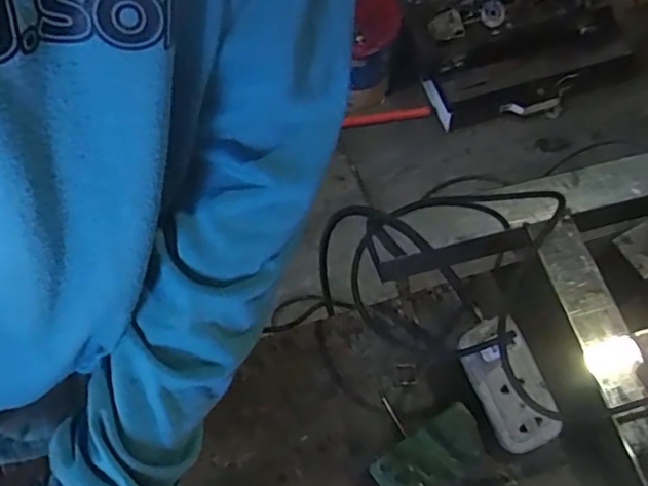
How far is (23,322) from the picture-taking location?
294 millimetres

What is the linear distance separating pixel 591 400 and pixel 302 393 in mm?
263

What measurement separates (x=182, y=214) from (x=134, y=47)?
0.117 meters

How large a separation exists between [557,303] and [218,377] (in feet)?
1.158

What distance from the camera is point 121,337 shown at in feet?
1.080

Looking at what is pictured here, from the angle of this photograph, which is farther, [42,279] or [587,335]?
[587,335]

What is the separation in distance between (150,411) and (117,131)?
0.160 metres

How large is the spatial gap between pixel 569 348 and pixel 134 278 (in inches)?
16.16

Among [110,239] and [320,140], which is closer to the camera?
[110,239]

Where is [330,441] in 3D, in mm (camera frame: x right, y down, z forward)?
(6, 186, 552)

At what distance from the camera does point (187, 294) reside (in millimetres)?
325

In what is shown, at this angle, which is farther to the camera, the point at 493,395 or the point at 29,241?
the point at 493,395

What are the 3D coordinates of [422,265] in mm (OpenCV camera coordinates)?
(94, 23, 577)

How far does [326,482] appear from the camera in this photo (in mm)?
532

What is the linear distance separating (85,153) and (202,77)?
5.8 centimetres

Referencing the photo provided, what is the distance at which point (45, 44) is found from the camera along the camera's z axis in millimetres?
211

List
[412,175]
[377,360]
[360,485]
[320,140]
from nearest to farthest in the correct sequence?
[320,140] → [360,485] → [377,360] → [412,175]

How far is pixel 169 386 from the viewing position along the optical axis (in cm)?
32.8

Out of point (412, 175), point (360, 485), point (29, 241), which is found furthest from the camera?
point (412, 175)

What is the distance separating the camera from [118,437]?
32.3cm

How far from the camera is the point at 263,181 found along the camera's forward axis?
0.321 m

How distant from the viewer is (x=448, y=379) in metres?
0.565

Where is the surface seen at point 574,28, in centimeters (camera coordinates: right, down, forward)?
(68.2, -57.4, 169.6)
